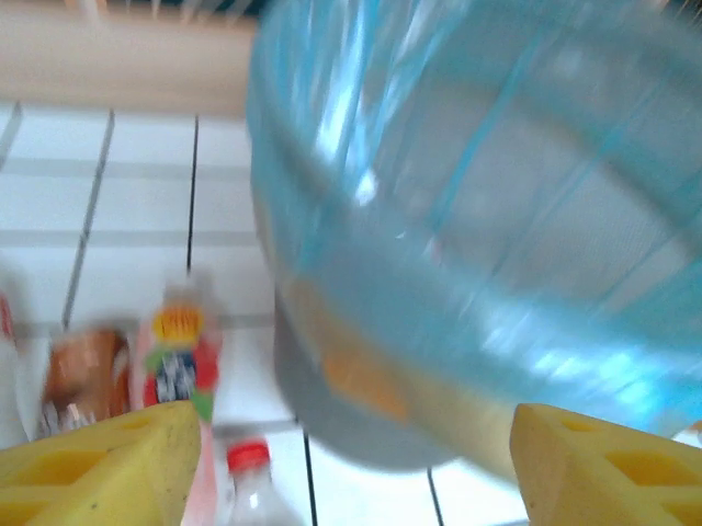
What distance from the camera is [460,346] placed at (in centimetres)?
11.9

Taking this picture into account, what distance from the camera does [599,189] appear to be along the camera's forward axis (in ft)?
0.996

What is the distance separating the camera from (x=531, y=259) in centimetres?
35.9

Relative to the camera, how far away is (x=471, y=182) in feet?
1.212

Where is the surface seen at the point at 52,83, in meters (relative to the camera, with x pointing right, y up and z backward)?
(-0.369, 0.226, -0.535)

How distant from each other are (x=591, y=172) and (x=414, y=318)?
0.253 metres

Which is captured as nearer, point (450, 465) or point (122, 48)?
point (450, 465)

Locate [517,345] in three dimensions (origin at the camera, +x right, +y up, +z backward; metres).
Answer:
(0.045, -0.022, -0.117)

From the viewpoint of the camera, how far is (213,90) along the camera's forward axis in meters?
0.575

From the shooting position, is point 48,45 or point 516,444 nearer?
point 516,444

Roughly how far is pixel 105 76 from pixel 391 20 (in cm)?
44.7

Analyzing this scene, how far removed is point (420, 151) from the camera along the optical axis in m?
0.357

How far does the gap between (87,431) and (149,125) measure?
54.5cm

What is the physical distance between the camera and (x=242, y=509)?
1.039 feet

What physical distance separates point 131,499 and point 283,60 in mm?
168

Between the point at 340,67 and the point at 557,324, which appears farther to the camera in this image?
the point at 340,67

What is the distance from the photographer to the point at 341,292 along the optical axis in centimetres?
13.4
